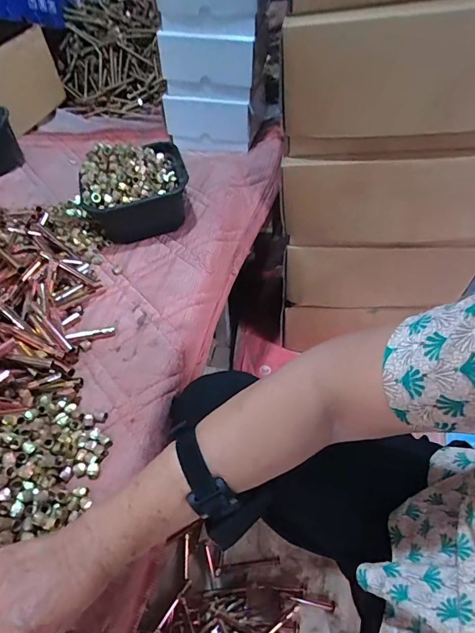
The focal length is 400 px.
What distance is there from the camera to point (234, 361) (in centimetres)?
109.1

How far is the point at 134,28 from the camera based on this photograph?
3.619 ft

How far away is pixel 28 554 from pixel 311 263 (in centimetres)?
70.9

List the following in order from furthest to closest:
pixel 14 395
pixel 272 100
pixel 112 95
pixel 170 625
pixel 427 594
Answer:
1. pixel 112 95
2. pixel 272 100
3. pixel 170 625
4. pixel 14 395
5. pixel 427 594

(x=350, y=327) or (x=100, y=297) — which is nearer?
(x=100, y=297)

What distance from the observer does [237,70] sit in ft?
2.52

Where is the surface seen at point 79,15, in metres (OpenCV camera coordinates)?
(-0.382, -0.712, 1.063)

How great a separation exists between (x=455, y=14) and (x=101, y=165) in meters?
0.53

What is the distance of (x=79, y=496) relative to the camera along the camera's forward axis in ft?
1.26

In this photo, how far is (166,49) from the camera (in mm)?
765

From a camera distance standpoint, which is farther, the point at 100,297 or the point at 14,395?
the point at 100,297

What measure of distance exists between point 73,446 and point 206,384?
0.538 ft

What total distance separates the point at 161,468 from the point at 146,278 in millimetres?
341

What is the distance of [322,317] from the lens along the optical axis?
95.7 cm

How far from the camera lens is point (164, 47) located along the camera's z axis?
766 millimetres

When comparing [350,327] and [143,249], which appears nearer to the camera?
[143,249]

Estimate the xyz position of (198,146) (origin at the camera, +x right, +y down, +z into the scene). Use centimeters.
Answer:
(-8.2, -34.2, 88.2)

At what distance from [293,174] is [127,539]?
628 millimetres

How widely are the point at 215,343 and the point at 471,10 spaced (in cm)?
77.8

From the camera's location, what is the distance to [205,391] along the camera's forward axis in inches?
18.87

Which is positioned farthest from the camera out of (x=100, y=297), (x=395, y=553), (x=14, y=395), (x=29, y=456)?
(x=100, y=297)

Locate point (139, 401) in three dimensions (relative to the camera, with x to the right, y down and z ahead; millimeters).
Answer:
(-117, 103, 465)

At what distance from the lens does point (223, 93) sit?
2.618ft
